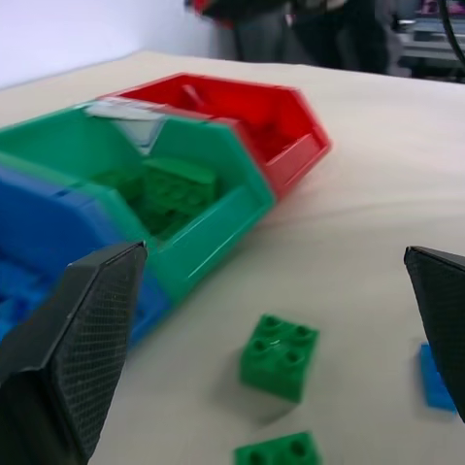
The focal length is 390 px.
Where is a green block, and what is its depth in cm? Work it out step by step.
Pixel: (277, 355)
Endpoints: (267, 391), (288, 322)
Apparent size = √((288 − 267)² + (391 − 322)²) = 72 px
True size ≈ 3.5 cm
Distance from the camera = focal length × true size / apparent size = 390 × 3.5 / 72 = 19.0 cm
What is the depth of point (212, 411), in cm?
16.9
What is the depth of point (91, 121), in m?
0.291
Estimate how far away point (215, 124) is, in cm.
25.9
